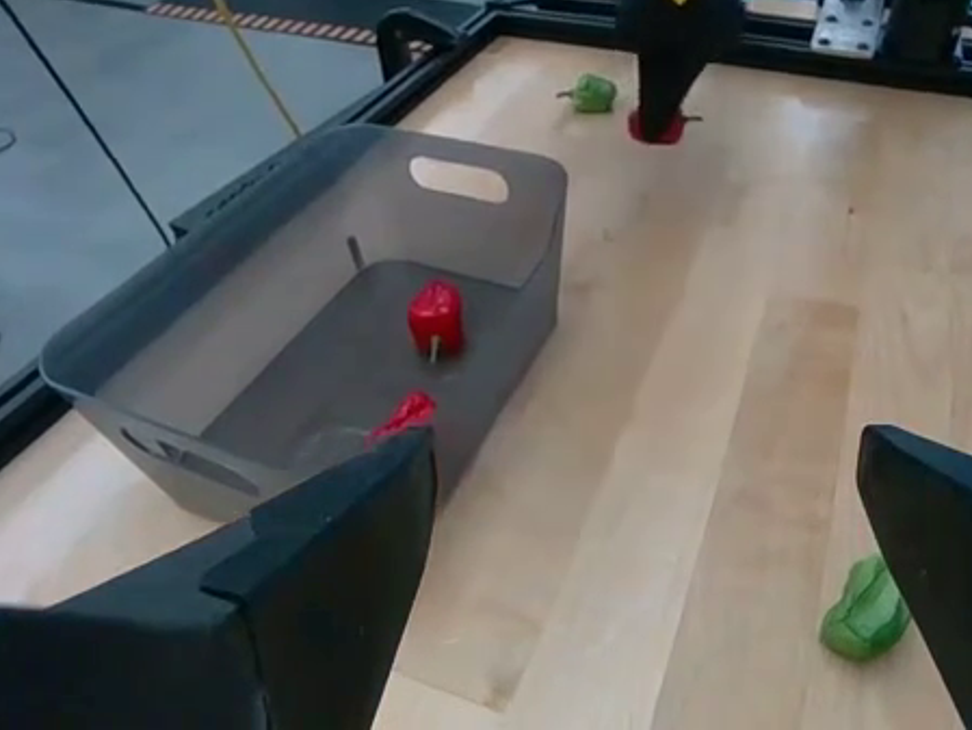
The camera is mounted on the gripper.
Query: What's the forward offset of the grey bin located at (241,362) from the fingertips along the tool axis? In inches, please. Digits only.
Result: 8.5
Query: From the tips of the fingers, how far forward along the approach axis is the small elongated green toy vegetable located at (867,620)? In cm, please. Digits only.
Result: 9.3
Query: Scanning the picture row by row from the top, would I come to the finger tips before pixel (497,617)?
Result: yes
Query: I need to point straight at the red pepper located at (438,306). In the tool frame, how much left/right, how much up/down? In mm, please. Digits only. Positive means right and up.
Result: (-83, -43)
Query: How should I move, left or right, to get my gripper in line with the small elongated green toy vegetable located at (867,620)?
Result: right
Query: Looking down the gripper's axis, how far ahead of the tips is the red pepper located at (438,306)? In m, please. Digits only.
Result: 0.232
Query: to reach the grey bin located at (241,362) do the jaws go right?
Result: no
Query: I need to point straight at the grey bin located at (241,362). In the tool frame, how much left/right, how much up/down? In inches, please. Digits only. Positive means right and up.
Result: (-6.9, -2.6)
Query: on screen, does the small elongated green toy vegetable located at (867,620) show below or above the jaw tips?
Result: below
